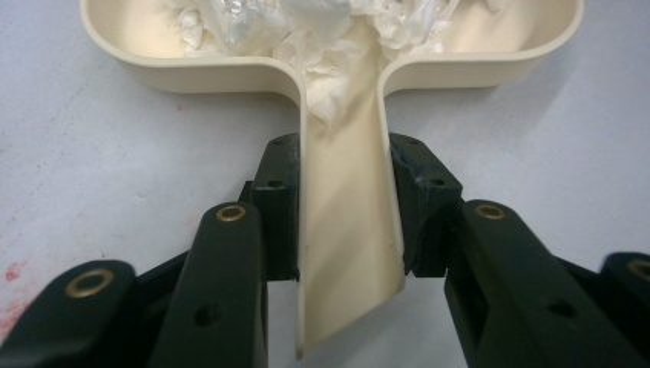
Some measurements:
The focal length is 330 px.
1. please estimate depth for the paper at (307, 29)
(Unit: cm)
approx. 10.9 cm
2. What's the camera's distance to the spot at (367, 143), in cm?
approx. 10.6 cm
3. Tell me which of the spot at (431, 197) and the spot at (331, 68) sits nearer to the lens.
the spot at (431, 197)
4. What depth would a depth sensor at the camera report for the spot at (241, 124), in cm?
approx. 13.3 cm
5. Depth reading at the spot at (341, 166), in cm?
approx. 10.6 cm
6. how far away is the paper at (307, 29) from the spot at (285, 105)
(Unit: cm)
approx. 3.3 cm
